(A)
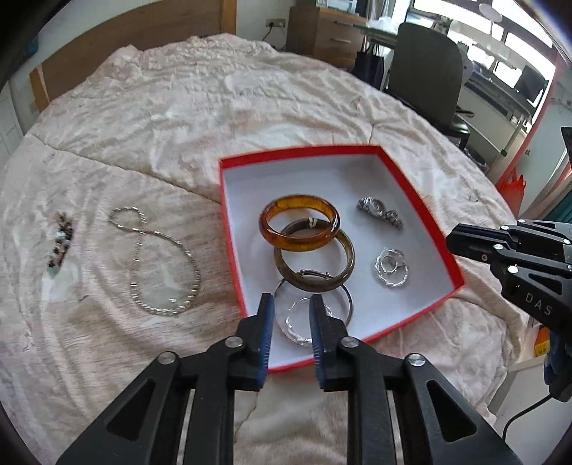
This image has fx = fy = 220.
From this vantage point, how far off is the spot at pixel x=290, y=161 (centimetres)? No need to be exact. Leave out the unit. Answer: 24
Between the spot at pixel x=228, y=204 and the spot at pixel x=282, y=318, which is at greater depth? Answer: spot at pixel x=228, y=204
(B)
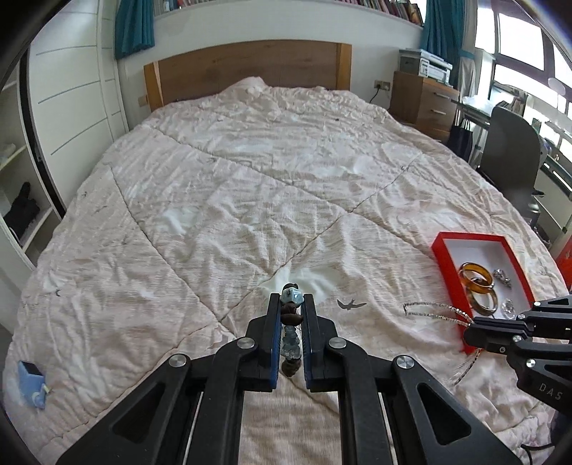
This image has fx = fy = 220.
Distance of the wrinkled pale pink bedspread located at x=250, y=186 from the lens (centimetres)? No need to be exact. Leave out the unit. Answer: 44
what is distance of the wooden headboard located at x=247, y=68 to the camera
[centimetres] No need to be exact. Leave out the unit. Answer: 118
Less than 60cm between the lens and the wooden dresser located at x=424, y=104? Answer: no
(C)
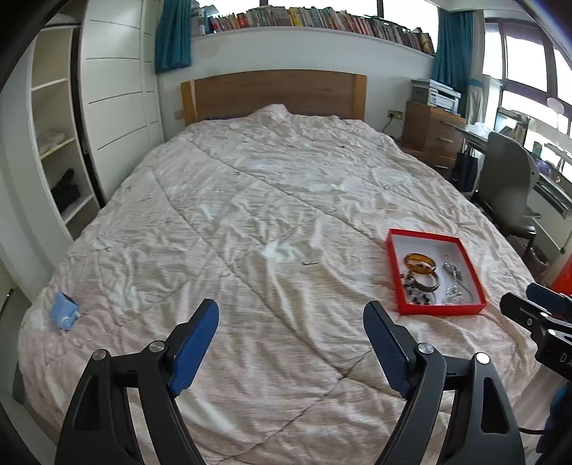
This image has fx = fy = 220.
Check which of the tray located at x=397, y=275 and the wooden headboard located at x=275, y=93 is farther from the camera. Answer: wooden headboard
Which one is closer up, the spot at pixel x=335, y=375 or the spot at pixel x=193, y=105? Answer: spot at pixel x=335, y=375
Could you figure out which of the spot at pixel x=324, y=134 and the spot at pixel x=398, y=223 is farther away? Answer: spot at pixel x=324, y=134
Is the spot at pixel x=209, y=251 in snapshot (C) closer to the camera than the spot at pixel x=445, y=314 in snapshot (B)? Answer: no
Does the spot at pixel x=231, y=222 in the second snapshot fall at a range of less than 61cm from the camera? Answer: yes
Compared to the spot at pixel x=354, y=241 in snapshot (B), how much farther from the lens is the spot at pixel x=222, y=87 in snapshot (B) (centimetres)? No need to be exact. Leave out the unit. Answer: 91
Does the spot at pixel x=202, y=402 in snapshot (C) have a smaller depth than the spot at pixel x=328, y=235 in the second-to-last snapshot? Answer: yes
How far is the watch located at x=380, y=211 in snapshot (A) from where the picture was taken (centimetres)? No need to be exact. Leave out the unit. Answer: 24
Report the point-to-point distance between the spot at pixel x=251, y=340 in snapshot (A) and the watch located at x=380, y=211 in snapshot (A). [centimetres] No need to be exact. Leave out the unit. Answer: 21
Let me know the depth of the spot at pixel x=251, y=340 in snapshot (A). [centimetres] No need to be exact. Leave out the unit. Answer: 8
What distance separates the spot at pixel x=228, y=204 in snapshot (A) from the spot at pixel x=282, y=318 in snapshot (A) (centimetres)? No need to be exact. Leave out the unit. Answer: 13
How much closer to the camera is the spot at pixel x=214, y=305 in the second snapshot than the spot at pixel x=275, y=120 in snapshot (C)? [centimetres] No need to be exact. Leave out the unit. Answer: 98
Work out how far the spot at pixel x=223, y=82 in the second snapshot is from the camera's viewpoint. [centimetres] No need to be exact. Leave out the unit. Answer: 122
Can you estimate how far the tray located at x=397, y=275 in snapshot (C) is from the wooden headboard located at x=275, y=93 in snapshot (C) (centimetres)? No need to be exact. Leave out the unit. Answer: 173
